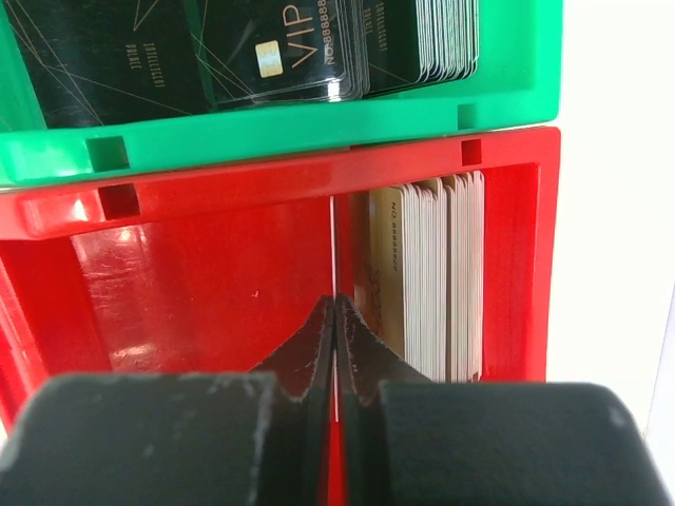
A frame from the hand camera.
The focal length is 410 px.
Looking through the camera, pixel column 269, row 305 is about 187 mm away.
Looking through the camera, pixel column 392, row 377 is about 79 mm away.
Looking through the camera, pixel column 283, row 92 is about 153 mm away.
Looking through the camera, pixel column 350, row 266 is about 186 mm away.
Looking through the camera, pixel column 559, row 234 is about 243 mm away.
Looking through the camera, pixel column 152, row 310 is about 170 mm away.
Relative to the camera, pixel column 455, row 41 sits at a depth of 135 mm.
